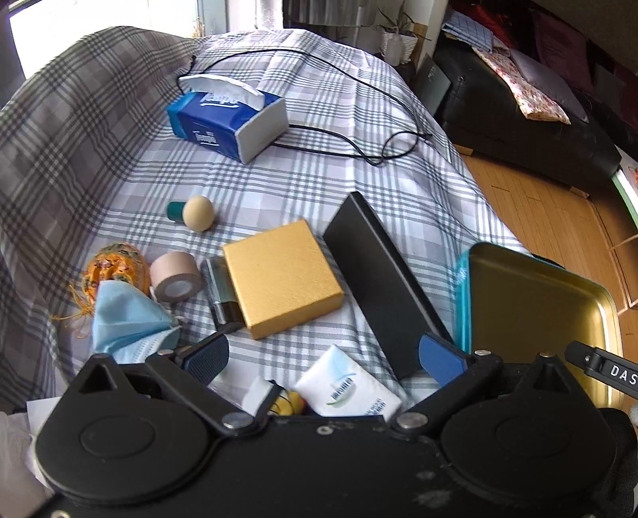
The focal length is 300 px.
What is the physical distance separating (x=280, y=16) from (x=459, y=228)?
0.85 m

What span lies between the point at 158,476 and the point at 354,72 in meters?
0.70

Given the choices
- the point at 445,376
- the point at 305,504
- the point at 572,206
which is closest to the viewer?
the point at 305,504

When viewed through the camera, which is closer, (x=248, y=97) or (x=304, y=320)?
(x=304, y=320)

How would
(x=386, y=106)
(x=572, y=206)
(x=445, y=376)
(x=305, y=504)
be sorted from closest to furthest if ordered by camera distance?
(x=305, y=504)
(x=445, y=376)
(x=386, y=106)
(x=572, y=206)

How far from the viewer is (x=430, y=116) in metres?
0.57

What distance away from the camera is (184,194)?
0.34 m

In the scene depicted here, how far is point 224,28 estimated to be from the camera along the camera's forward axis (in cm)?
100.6

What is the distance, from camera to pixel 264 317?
23.4 centimetres

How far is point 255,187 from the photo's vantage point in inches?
13.85

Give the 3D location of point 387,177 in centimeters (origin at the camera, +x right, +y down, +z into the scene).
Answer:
(8.2, -11.4, 38.4)

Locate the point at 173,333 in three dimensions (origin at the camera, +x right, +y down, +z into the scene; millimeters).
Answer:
(-132, 61, 227)

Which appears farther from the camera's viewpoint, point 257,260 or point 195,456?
point 257,260

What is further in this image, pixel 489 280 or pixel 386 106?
pixel 386 106

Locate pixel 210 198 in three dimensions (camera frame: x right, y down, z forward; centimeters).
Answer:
(-14.1, -7.7, 33.7)

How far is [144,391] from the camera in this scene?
0.08m

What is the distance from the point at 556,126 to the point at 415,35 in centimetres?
67.1

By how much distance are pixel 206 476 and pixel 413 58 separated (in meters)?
1.39

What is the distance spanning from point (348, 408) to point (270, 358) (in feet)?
0.27

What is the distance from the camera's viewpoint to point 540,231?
36.85 inches

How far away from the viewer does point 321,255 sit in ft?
0.88

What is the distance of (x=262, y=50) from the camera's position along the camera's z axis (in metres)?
0.53

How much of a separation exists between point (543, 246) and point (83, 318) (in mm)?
1262
